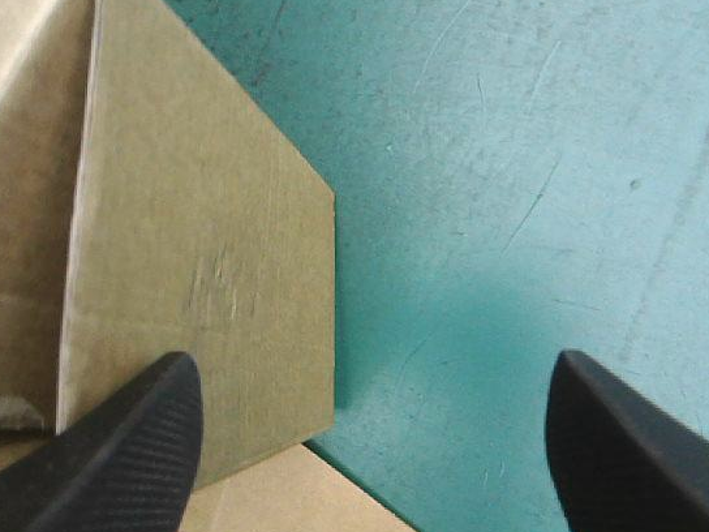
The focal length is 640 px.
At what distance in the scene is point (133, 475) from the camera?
94mm

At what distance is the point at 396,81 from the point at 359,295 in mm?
97

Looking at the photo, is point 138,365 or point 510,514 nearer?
point 138,365

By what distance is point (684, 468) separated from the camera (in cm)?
8.1

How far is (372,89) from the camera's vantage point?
286 mm

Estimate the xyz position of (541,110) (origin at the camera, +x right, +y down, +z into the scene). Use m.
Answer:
(0.080, -0.067, 0.271)

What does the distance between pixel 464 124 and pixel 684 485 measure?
8.61 inches

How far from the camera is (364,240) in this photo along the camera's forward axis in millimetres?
285

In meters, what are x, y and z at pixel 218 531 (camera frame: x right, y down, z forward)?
(-0.059, 0.114, 0.289)

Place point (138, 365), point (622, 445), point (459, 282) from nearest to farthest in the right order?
1. point (622, 445)
2. point (138, 365)
3. point (459, 282)

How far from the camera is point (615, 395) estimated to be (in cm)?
10.1

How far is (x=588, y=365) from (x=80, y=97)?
0.314 ft

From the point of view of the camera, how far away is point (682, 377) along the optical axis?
25.9 cm

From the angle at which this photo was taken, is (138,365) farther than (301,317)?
No

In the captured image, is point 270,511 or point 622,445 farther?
point 270,511

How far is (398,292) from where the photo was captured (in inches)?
11.07

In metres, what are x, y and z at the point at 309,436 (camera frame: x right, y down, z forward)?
(-0.017, 0.064, 0.248)

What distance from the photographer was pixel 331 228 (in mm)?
279

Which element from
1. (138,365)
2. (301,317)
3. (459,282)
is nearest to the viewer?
(138,365)

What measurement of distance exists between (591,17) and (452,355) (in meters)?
0.15

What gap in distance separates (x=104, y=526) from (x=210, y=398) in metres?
0.07

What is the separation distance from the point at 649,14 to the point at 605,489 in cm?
23.2

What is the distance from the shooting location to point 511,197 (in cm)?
27.3
